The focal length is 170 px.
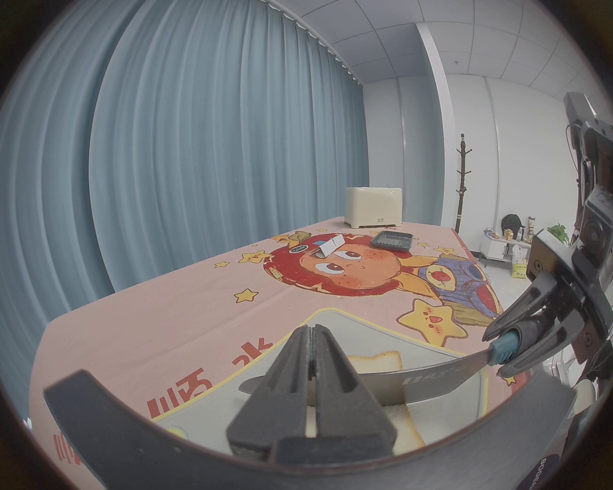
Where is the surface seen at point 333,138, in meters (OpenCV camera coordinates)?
(0.308, -1.199, 1.673)

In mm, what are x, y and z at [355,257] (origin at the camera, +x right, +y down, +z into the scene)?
(111, 30, 368)

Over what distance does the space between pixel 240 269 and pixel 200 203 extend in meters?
0.70

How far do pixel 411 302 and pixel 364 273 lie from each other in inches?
4.23

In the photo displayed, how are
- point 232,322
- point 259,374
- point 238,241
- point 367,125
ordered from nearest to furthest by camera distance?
point 259,374, point 232,322, point 238,241, point 367,125

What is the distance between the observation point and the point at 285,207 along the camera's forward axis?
1.30 m

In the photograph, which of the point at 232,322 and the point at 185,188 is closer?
the point at 232,322

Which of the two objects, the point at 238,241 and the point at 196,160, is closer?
the point at 196,160

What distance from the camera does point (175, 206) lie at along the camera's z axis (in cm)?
68.4

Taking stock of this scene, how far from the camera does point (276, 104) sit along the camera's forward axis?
1.02 m

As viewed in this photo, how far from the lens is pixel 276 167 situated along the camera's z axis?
1.16 m

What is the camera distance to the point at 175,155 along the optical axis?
613 mm

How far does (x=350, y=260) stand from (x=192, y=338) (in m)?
0.31

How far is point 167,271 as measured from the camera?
693mm

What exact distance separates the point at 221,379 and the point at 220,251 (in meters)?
0.92

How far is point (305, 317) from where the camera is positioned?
0.646 ft

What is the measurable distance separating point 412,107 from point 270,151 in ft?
8.47

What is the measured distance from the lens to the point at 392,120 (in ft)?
6.98

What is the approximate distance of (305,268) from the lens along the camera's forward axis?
33.0cm

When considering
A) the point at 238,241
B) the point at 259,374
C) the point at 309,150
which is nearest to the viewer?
the point at 259,374

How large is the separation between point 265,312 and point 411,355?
0.581ft

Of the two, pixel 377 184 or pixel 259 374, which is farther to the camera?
pixel 377 184

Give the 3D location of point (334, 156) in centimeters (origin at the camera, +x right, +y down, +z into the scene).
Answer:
(32.0, -99.8, 173.6)
